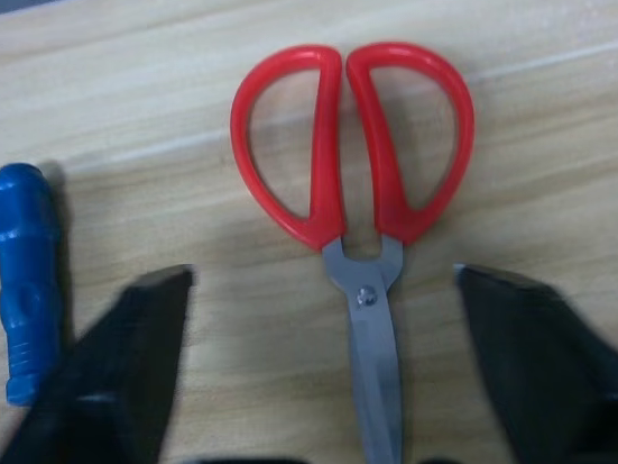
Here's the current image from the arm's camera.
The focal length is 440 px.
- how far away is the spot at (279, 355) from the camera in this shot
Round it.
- 6 inches
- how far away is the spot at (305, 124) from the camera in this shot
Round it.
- 7 inches
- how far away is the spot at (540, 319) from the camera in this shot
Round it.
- 3 inches
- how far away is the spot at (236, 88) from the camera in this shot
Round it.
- 7 inches
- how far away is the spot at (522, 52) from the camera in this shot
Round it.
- 7 inches
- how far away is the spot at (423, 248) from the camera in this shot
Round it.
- 6 inches
